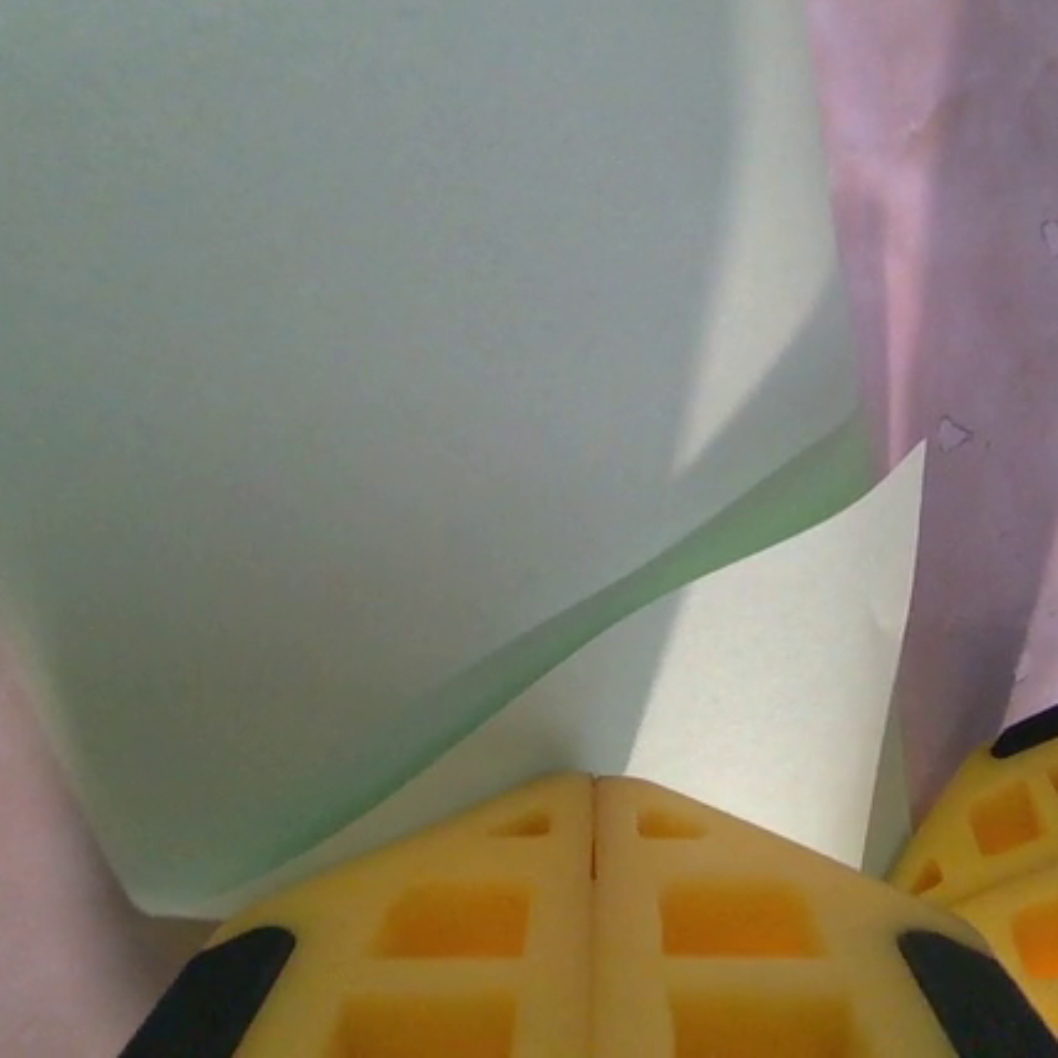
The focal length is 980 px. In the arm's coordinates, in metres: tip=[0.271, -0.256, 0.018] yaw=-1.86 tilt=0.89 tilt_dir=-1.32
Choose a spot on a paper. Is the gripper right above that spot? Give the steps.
Paper: pixel (323, 253)
Going straight down, the gripper lands at: (562, 815)
Error right in the image ≈ -0.028 m
Error up in the image ≈ 0.051 m
Image right, in the arm's axes = (cos(yaw), sin(yaw)) = (cos(-1.86), sin(-1.86)) = (-0.285, -0.958)
Image up, in the arm's axes = (-sin(yaw), cos(yaw)) = (0.958, -0.285)
Move = error right × image right + error up × image up = -0.028 × (-0.285, -0.958) + 0.051 × (0.958, -0.285) = (0.057, 0.012) m
New position = tip + move = (0.271, -0.256) + (0.057, 0.012) = (0.328, -0.244) m
Length of the move = √(0.057² + 0.012²) = 0.058 m
Lined up (within 0.02 m)? 0.058 ≥ 0.02, so no
